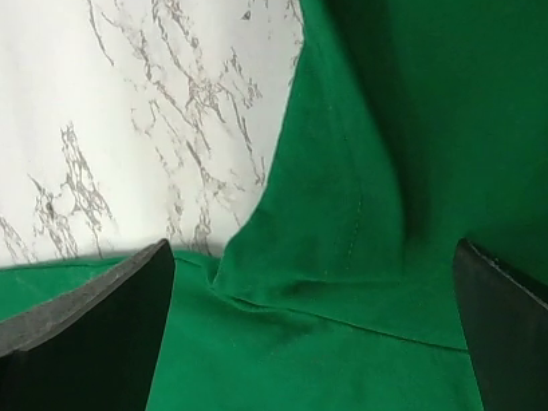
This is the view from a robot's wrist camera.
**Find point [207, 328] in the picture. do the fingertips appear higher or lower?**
The fingertips are higher in the picture.

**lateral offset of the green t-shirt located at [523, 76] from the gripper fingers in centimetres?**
My estimate is 5.2 centimeters to the right.

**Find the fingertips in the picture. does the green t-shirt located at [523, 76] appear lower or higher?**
In the picture, the green t-shirt located at [523, 76] appears higher than the fingertips.

